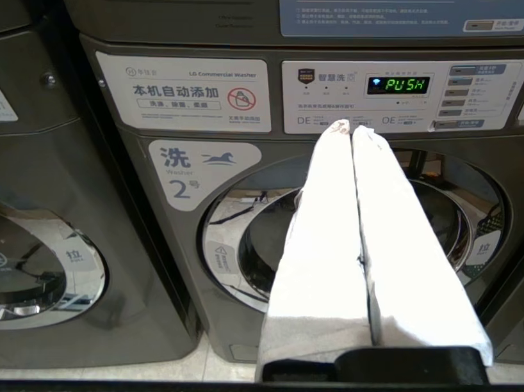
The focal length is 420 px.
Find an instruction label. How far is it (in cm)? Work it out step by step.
Position in the image: (176, 93)
Endpoints: (110, 90), (268, 97)
Apparent size = √((268 − 110)² + (97 − 90)²) = 158 px
True size ≈ 18.3 cm
Depth = focal length × true size / apparent size = 420 × 18.3 / 158 = 48.6 cm
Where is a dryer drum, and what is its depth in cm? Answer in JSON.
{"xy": [253, 210], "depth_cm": 64.9}
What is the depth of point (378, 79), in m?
0.470
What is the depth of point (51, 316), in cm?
87.2
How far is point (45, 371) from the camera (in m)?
1.118
